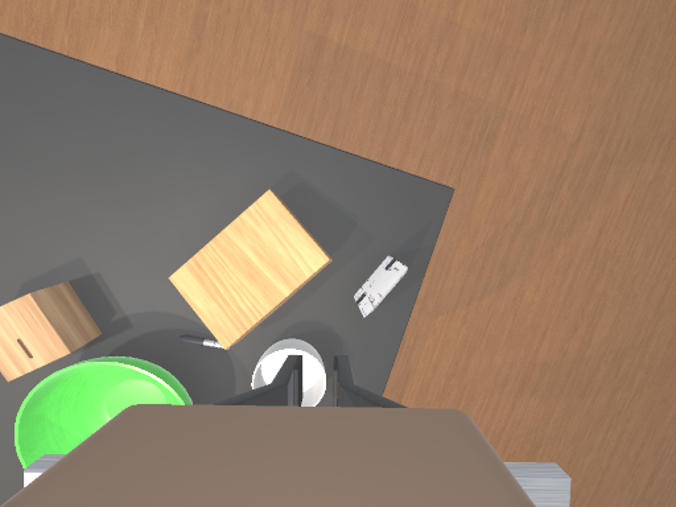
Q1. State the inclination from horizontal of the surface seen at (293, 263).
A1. roughly 15 deg

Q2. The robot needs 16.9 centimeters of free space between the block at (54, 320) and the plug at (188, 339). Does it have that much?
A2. nope

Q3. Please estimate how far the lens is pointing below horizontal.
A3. roughly 79 deg

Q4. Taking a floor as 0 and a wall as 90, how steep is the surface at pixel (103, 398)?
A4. roughly 7 deg

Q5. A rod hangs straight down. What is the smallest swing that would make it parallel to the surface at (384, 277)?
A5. roughly 0 deg

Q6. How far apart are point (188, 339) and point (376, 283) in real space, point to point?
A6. roughly 22.1 centimeters

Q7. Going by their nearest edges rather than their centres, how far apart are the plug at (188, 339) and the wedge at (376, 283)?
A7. roughly 15.4 centimeters

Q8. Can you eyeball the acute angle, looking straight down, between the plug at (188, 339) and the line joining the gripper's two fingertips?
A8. roughly 13 deg

